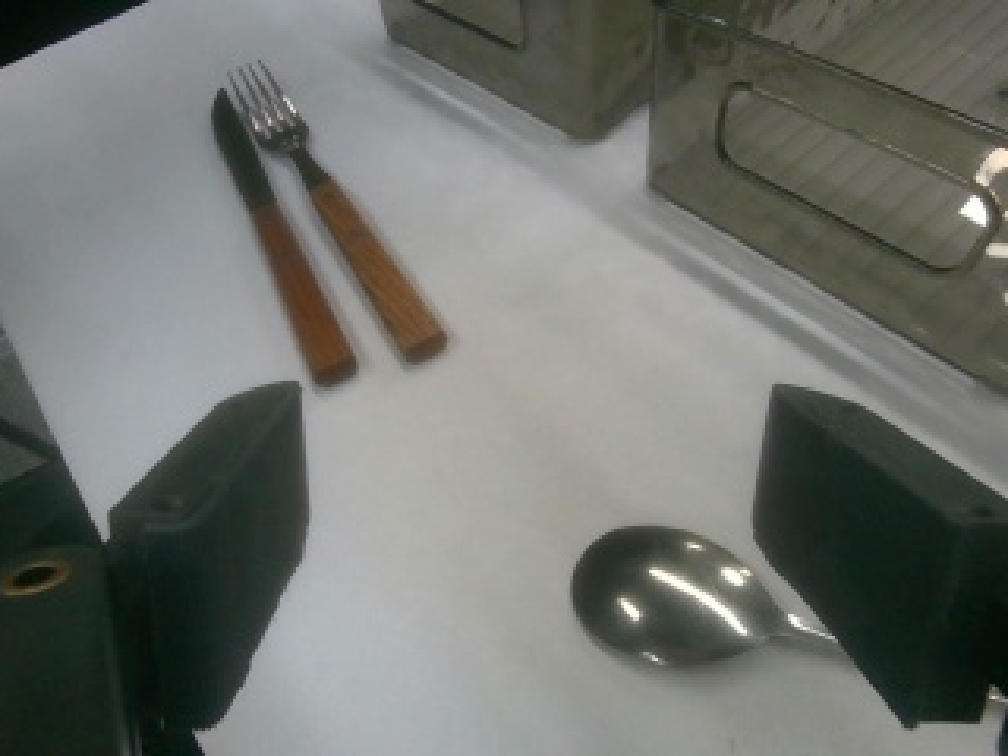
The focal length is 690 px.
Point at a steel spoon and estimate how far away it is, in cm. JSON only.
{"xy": [675, 596], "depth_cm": 18.3}
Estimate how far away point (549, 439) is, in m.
0.218
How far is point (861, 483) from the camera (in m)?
0.078
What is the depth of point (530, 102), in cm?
30.1
